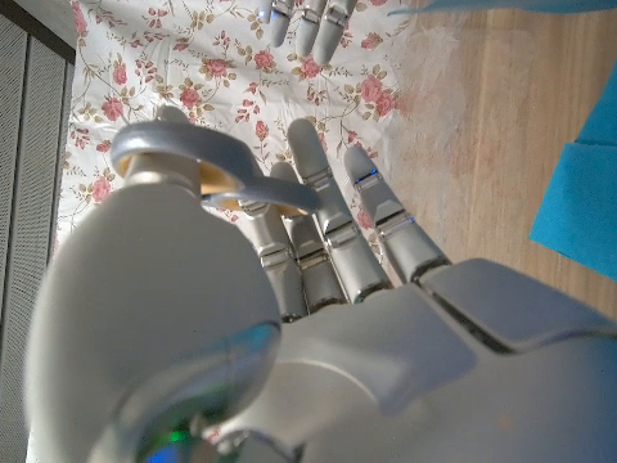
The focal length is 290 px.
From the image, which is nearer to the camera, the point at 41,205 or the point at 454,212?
the point at 454,212

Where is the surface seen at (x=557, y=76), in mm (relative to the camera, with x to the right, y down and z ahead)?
(188, -108, 238)

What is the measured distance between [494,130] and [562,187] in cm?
12.2

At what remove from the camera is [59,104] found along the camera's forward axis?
1.421 metres

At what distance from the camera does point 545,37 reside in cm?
25.6

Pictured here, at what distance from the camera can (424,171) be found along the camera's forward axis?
48.9 centimetres

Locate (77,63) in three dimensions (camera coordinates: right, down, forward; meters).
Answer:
(-0.642, -0.429, 0.754)

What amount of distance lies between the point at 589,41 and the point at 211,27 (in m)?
0.814

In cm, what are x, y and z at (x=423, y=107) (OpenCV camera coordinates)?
(18.9, -19.0, 50.1)

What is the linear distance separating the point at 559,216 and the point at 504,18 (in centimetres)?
22.0

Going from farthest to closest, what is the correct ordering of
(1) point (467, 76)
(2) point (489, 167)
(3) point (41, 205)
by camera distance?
(3) point (41, 205), (1) point (467, 76), (2) point (489, 167)

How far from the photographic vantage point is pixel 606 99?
19.6 centimetres

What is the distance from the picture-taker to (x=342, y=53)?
74.7 cm

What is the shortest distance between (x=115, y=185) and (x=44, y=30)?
48.57 inches

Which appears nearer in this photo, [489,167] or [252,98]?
[489,167]

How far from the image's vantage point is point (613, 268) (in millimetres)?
179

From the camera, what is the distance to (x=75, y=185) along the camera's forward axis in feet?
2.369

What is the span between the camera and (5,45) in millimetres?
1145

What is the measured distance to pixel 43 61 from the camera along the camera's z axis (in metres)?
1.311

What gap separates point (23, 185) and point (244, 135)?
1.302 m

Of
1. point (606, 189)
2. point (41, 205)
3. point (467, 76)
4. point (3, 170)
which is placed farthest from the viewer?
point (41, 205)

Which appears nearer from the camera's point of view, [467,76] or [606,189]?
[606,189]

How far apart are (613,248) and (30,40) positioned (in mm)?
1998
